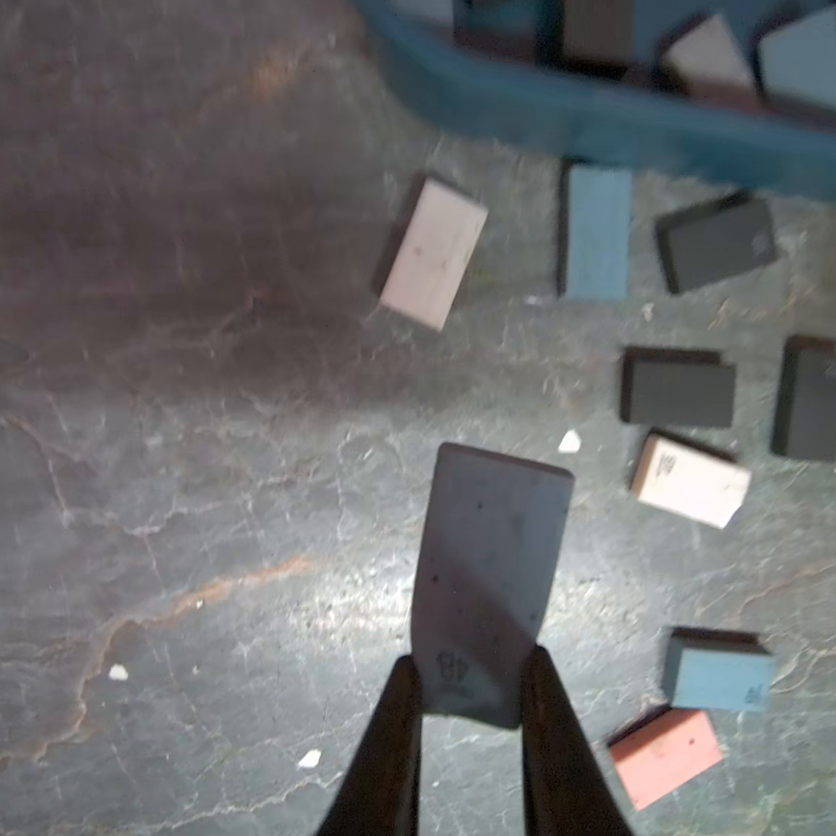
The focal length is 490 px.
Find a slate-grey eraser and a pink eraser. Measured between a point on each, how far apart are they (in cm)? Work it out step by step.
Slate-grey eraser: at (714, 237), depth ≈ 19.0 cm
Pink eraser: at (670, 750), depth ≈ 20.7 cm
Difference in the image plane ≈ 20.0 cm
Depth difference = 20.7 - 19.0 = 1.7 cm
Total distance = sqrt(difference in the image plane^2 + depth difference^2) = sqrt(20.0^2 + 1.7^2) = 20.1 cm
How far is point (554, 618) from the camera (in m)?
0.206
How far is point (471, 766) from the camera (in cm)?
20.6
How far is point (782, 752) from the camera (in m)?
0.227
